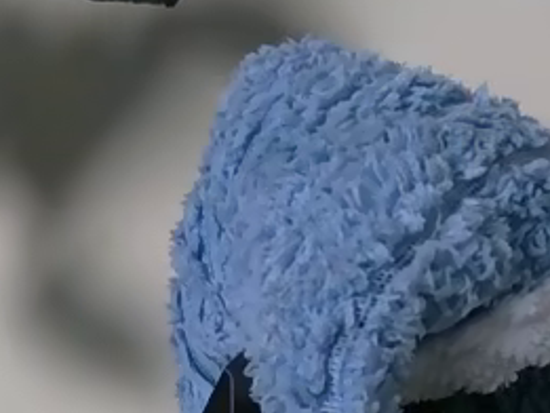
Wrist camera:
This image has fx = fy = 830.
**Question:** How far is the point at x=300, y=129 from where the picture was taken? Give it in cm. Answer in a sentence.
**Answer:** In this image, the depth of the point at x=300, y=129 is roughly 11.2cm.

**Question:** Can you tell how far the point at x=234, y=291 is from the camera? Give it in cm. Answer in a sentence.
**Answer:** Relative to the camera, the point at x=234, y=291 sits at a depth of 10.6cm.

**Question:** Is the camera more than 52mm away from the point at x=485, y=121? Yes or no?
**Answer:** Yes.

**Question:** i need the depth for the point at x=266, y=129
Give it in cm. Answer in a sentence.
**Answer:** The camera sees the point at x=266, y=129 at a depth of 11.6cm.

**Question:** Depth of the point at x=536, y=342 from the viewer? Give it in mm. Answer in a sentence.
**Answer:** From where the picture was taken, the point at x=536, y=342 is about 95mm away.

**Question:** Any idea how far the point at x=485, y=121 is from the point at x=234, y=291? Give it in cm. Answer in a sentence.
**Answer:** The segment joining the point at x=485, y=121 and the point at x=234, y=291 has a length of 3.7cm.

